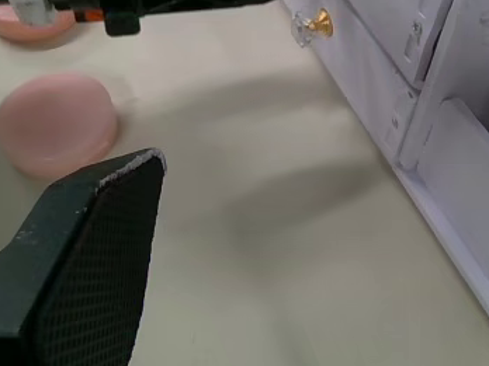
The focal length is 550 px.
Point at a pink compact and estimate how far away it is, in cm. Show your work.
Position in the image: (56, 122)
Edges: (1, 149), (110, 99)
Size in the image = sqrt((110 - 1)**2 + (149 - 99)**2) = 120 px
Physical size ~ 5.2 cm
Distance from the camera = focal length * physical size / size in the image = 550 * 5.2 / 120 = 23.8 cm
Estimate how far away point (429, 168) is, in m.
0.23
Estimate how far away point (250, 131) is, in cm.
27.1
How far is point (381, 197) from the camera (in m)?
0.25
